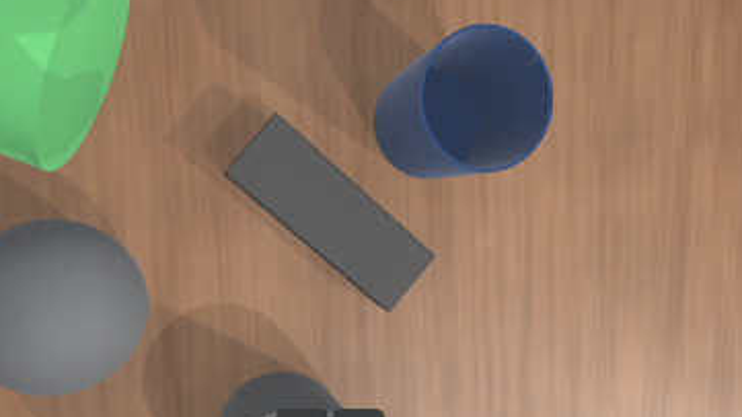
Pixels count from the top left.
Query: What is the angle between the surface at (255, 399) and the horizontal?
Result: ~88 degrees
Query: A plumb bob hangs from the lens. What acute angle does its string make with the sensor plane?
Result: ~75 degrees
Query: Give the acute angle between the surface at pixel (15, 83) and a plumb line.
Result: ~64 degrees
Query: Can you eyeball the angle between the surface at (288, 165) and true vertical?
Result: ~90 degrees
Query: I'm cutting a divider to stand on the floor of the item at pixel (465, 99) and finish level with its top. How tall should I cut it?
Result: ~2 inches
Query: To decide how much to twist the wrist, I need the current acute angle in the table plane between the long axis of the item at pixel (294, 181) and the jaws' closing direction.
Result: ~40 degrees
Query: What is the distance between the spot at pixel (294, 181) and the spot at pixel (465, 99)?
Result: ~3 inches
